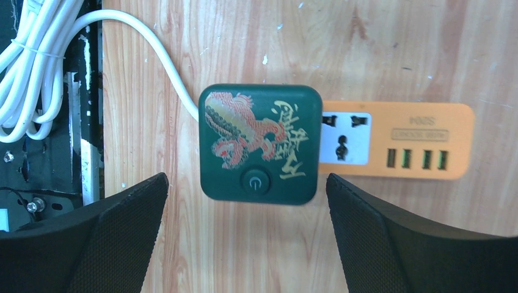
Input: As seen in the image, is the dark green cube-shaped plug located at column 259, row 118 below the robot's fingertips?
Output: nope
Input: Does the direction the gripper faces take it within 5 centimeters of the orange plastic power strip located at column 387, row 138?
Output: nope
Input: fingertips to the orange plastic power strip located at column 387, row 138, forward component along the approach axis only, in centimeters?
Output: about 3.1 centimeters
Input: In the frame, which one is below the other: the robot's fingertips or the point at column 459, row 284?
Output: the point at column 459, row 284
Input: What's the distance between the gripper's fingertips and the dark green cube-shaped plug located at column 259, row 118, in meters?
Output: about 0.046 meters
